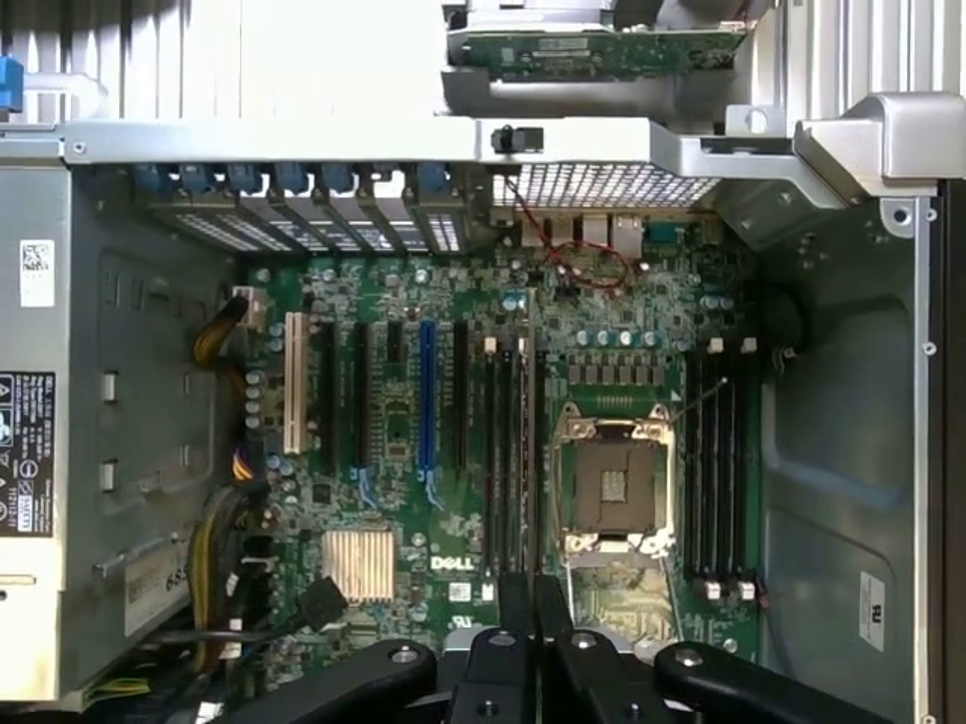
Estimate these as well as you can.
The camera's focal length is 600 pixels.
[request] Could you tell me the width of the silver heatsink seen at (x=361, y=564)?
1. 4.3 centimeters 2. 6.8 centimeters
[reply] 1
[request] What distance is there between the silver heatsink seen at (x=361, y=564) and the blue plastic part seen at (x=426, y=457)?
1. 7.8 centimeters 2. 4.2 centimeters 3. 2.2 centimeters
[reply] 1
